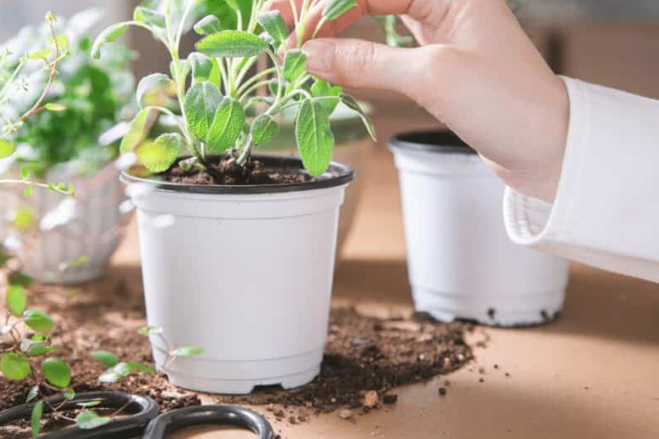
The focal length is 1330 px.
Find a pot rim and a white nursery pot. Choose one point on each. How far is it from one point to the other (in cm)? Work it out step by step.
Pot rim: at (316, 184), depth ≈ 67.9 cm
White nursery pot: at (240, 277), depth ≈ 68.1 cm
Offset in the image plane ≈ 6.2 cm
Depth offset = 68.1 − 67.9 = 0.2 cm
Straight-line distance = √(offset in the image plane² + depth offset²) = √(6.2² + 0.2²) = 6.2 cm
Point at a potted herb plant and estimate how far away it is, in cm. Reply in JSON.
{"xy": [230, 192], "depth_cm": 67.0}
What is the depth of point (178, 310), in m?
0.695
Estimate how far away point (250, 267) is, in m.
0.680
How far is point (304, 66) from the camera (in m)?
0.665
